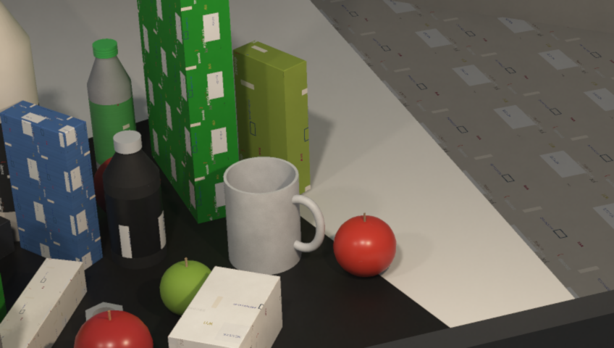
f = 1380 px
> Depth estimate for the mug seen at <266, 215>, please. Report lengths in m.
1.49
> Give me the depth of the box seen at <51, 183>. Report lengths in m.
1.51
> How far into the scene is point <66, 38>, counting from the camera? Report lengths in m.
2.10
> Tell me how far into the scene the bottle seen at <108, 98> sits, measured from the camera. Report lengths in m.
1.67
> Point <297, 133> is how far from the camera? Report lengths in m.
1.64
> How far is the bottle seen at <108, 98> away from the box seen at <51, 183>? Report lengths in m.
0.20
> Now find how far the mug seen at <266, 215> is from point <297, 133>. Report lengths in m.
0.17
